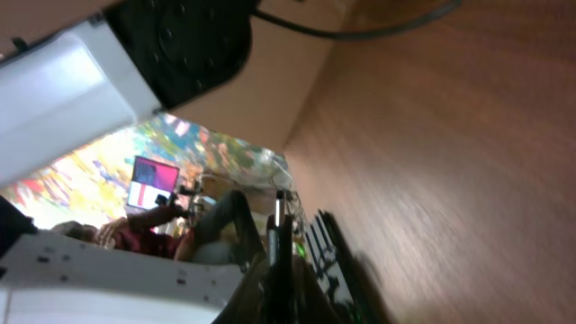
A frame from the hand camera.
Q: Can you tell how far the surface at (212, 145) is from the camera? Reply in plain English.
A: From the viewpoint of this photo, the surface at (212, 145) is 2.586 metres away.
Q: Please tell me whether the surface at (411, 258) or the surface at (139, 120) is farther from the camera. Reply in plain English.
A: Checking the surface at (411, 258) against the surface at (139, 120), the farther from the camera turns out to be the surface at (411, 258).
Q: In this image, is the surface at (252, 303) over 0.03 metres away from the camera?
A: Yes
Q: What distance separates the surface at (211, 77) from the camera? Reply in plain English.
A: The z-distance from the camera to the surface at (211, 77) is 0.158 metres.
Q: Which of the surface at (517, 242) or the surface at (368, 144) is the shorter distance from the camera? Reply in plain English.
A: Out of the surface at (517, 242) and the surface at (368, 144), closest to the camera is the surface at (517, 242).
